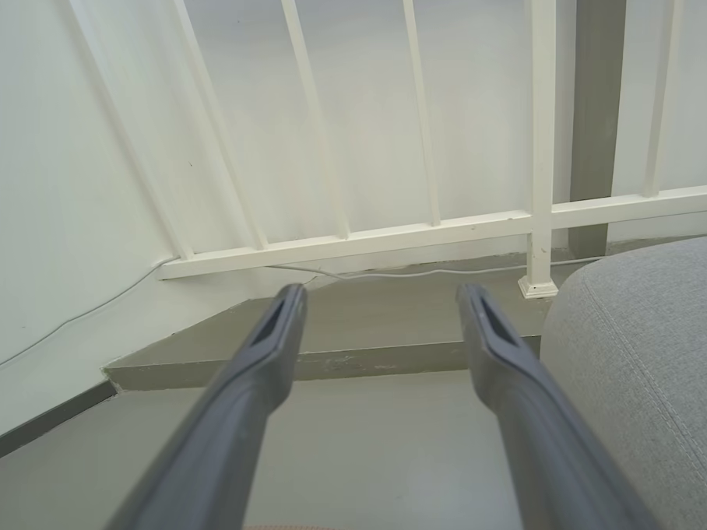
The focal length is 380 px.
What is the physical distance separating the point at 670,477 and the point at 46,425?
110.7cm

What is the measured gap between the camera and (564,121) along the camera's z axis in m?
0.860

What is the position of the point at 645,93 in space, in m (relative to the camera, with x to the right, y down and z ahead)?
(0.602, -0.353, 0.740)

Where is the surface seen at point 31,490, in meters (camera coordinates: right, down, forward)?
(-0.608, 0.427, 0.709)

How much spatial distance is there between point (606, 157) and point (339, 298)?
697 mm

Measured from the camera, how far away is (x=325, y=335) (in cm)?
82.7

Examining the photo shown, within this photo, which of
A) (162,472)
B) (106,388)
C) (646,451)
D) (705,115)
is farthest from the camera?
(106,388)

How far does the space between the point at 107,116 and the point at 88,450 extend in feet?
2.230

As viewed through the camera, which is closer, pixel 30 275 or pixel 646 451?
pixel 646 451

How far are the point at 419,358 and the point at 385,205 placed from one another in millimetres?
441

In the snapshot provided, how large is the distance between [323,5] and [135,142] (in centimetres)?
49.3

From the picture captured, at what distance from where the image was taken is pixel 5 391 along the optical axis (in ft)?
2.604

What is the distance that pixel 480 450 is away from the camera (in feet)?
1.917

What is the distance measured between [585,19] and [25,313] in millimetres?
1284

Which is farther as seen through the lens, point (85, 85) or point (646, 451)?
point (85, 85)

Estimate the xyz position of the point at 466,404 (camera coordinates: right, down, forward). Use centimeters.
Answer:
(20.3, 24.9, 66.7)

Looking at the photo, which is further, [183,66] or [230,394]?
[183,66]

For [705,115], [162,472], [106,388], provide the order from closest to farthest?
1. [162,472]
2. [705,115]
3. [106,388]

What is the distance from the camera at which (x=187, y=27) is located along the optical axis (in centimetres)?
66.0

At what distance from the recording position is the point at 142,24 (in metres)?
0.763

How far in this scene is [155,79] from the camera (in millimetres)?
801

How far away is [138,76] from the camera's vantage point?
78.2 cm

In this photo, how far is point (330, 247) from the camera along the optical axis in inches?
31.72
